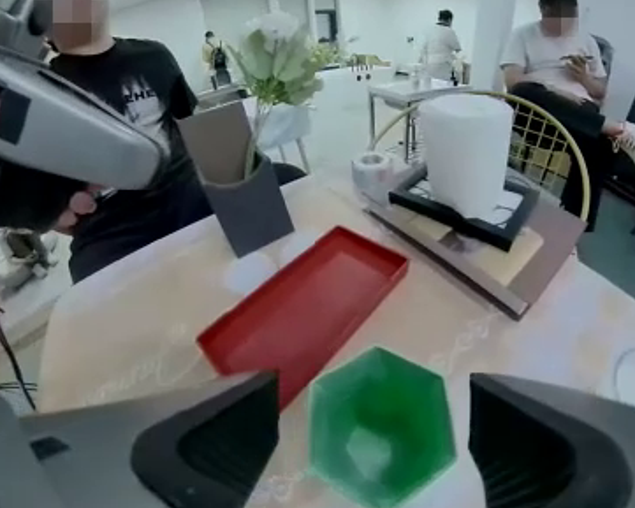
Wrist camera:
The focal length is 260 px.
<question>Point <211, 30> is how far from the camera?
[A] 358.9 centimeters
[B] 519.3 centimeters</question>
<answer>A</answer>
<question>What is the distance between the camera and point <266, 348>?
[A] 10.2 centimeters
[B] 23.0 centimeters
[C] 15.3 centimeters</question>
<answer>B</answer>
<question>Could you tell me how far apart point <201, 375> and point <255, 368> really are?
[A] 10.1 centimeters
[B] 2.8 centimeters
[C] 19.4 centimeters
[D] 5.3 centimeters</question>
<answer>D</answer>
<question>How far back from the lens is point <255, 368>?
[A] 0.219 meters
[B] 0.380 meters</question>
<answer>A</answer>
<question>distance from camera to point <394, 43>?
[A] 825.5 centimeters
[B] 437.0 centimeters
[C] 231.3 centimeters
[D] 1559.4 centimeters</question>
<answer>B</answer>
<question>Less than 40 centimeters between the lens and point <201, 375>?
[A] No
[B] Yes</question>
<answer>B</answer>
